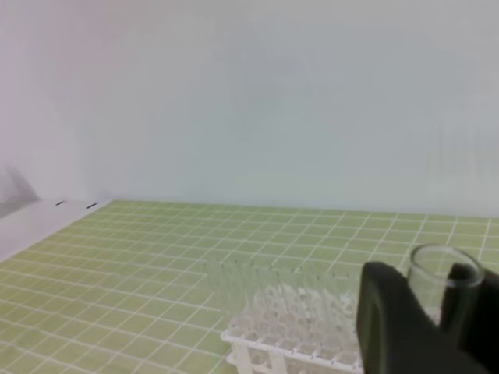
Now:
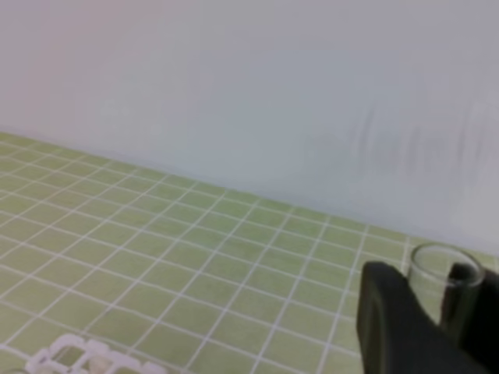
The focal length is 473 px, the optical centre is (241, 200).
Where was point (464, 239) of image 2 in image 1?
out of view
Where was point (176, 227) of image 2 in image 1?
[290, 237]
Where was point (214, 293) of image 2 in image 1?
[321, 269]
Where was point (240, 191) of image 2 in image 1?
[331, 209]
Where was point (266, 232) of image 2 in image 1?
[353, 231]
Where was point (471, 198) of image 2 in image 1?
out of view
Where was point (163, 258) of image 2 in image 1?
[285, 255]
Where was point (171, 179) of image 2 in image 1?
[281, 210]
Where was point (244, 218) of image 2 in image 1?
[336, 225]
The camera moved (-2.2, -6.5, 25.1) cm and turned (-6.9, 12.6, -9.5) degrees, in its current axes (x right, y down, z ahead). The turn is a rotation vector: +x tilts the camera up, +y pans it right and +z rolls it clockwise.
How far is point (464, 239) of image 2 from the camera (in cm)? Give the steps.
Same point in image 1: out of view, so can't triangulate
Depth by eye ≈ 54.2 cm
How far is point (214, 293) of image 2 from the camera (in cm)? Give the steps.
Same point in image 1: (321, 269)
Lens distortion: small
Without the rotation = (321, 269) rotated by (6.9, -12.6, 9.5) degrees = (209, 215)
Shift in y = 215 − 293 = -78 px
Pixels from centre = 215 − 200 = 15 px
Depth = (focal length × move down − pixels from centre × move ahead) ÷ shift = (473 × (-6.5) − 15 × 25.1) ÷ (-78) = (-3074.5 − 376.5) ÷ (-78) = -3451 ÷ (-78) = 44.2 cm
